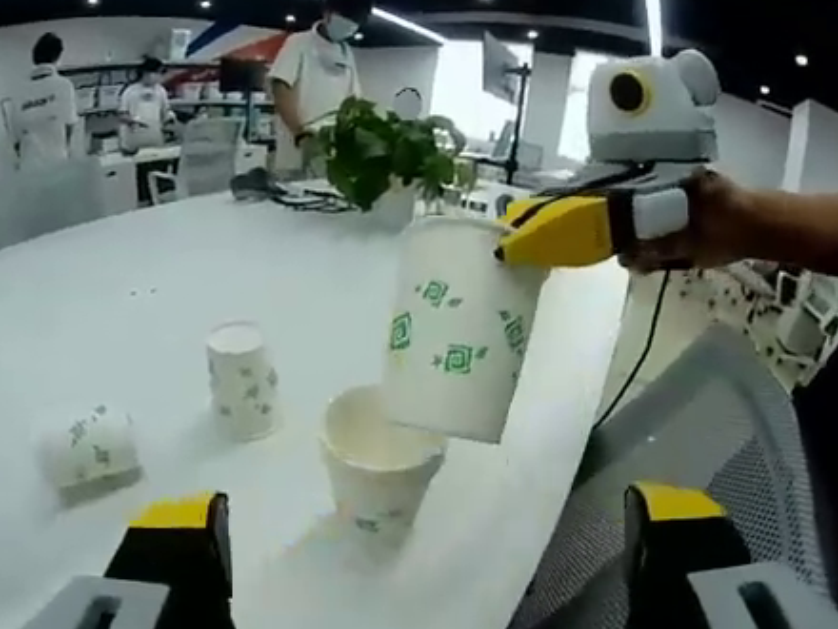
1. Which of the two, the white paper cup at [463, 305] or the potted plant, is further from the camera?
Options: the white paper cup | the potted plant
the potted plant
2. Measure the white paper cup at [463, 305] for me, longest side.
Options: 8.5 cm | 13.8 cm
8.5 cm
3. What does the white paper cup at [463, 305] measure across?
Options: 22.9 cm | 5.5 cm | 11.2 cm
5.5 cm
